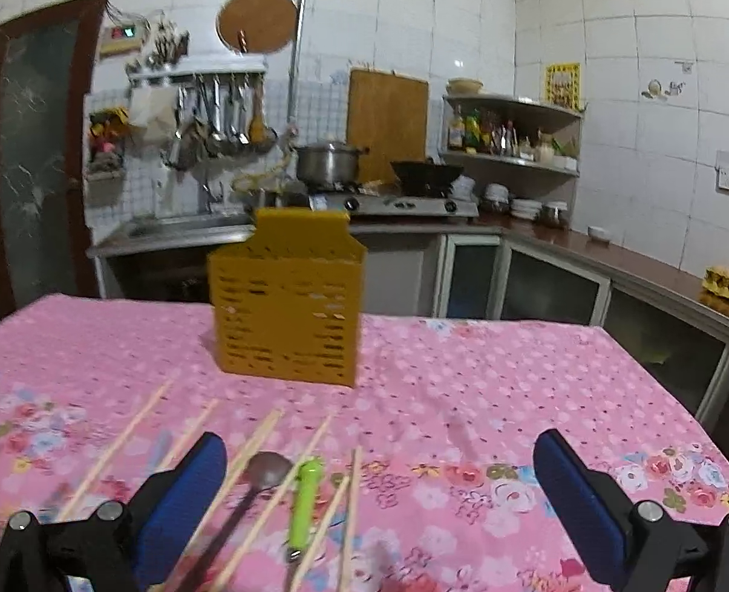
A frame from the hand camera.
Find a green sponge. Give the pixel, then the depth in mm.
I'd need a view that shows the green sponge, and this one doesn't.
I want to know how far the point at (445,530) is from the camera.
Depth: 209 mm.
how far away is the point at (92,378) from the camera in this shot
Around 336 mm.
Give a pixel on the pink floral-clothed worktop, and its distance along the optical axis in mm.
(498,386), 378 mm
